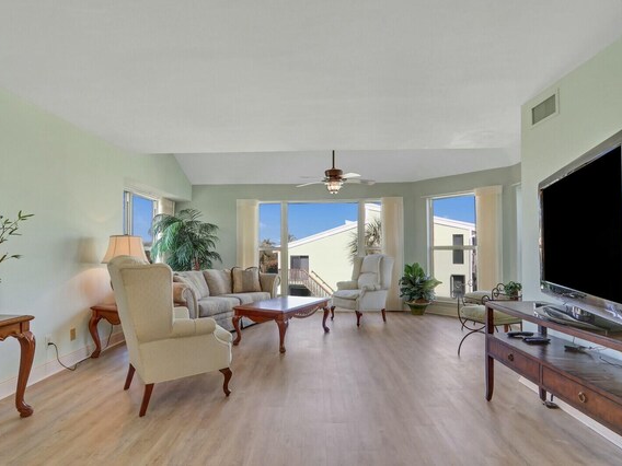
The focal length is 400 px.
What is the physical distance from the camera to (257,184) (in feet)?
24.4

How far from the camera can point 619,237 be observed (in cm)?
183

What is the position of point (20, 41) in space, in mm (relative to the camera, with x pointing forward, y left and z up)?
(2231, 1679, 1109)

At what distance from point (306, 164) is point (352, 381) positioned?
4414 mm

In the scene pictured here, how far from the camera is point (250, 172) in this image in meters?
7.16

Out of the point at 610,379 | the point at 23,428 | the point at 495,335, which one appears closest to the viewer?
the point at 610,379

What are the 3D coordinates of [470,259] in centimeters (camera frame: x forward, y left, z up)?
(674, -266, -45)

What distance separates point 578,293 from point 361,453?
1.46 m

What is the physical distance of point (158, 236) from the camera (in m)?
6.31

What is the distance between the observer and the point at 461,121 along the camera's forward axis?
3763 mm

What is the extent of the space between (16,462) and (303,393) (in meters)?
1.80

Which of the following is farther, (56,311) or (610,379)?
(56,311)

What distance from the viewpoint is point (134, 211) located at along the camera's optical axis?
570cm

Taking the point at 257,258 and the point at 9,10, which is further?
the point at 257,258

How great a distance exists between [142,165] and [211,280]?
1889 millimetres

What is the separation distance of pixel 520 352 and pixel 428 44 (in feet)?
6.36

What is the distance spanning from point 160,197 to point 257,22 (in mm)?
5064

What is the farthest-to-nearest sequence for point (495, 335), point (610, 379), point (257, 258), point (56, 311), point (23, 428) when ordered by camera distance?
1. point (257, 258)
2. point (56, 311)
3. point (495, 335)
4. point (23, 428)
5. point (610, 379)

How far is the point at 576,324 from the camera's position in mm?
2051

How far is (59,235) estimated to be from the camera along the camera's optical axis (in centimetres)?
361

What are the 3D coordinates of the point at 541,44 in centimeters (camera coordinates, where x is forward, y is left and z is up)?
(239, -136, 112)

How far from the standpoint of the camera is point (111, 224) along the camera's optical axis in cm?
450

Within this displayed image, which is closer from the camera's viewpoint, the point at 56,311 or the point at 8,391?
the point at 8,391
